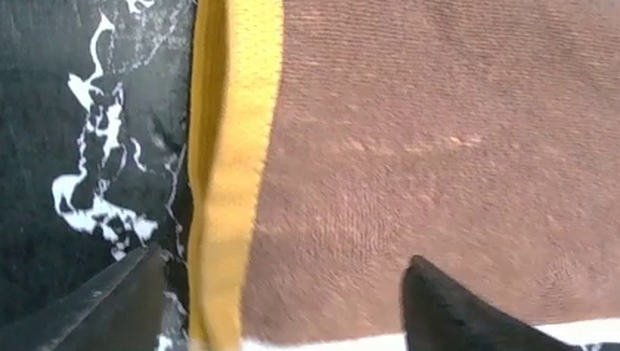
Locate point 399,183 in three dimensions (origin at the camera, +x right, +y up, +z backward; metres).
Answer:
(0.028, -0.003, -0.204)

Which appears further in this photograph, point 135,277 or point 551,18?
point 551,18

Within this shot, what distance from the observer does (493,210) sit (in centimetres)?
21.9

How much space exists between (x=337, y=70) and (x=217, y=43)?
1.40 inches

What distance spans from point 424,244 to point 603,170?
3.00 inches

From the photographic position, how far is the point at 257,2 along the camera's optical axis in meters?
0.17

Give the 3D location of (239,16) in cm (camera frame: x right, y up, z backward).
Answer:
(-1.8, 4.0, -16.2)

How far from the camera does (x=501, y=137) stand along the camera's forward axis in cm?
21.6

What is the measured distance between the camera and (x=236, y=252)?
0.18m

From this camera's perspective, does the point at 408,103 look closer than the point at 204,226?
No

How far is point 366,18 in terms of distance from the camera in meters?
0.19

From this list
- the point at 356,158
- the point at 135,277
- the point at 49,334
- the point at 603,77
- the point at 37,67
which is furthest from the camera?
the point at 603,77

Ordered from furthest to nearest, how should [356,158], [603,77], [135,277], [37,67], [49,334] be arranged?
[603,77]
[356,158]
[37,67]
[135,277]
[49,334]

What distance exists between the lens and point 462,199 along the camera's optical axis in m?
0.21

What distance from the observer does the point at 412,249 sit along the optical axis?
0.21 m

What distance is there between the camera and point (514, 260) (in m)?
0.22

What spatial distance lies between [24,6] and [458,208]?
144mm

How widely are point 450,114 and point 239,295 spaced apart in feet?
0.29

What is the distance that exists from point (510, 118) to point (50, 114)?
0.14m

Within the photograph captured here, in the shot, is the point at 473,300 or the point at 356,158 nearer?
the point at 473,300

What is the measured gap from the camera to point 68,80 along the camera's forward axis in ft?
0.57

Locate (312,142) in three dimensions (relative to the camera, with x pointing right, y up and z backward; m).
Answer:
(0.001, 0.010, -0.189)

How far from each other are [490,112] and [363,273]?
0.07 metres
